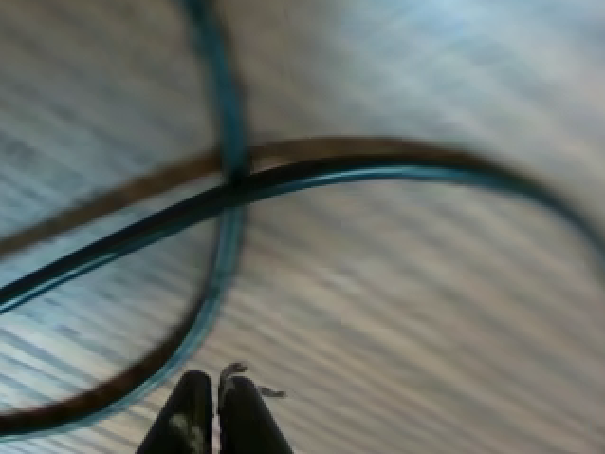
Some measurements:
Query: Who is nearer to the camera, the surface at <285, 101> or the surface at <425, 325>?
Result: The surface at <285, 101>
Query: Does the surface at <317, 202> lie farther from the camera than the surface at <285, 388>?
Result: No
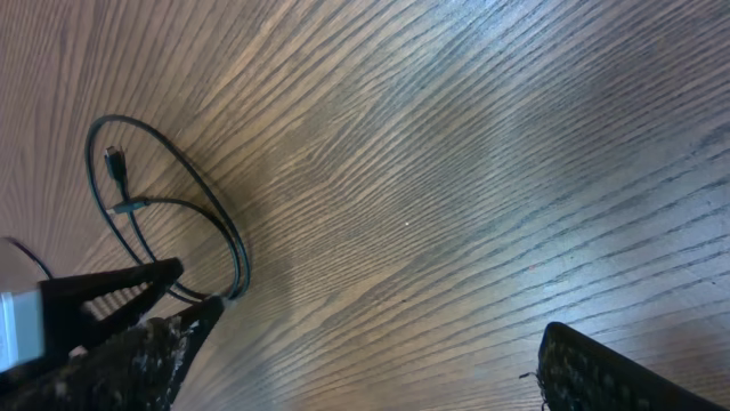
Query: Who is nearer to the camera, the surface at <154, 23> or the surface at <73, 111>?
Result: The surface at <154, 23>
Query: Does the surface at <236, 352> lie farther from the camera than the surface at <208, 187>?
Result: Yes
